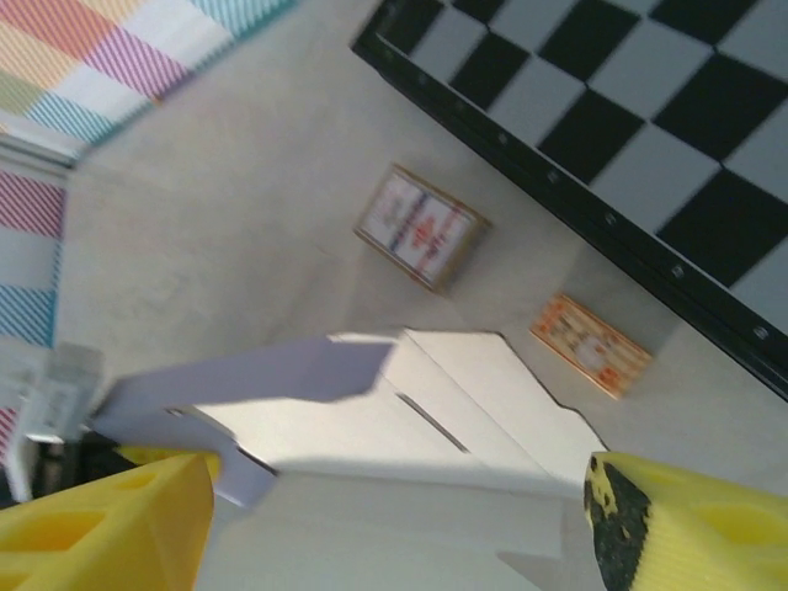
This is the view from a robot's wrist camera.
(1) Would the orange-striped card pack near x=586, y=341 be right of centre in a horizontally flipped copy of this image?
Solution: No.
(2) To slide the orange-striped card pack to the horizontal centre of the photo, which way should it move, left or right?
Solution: Left.
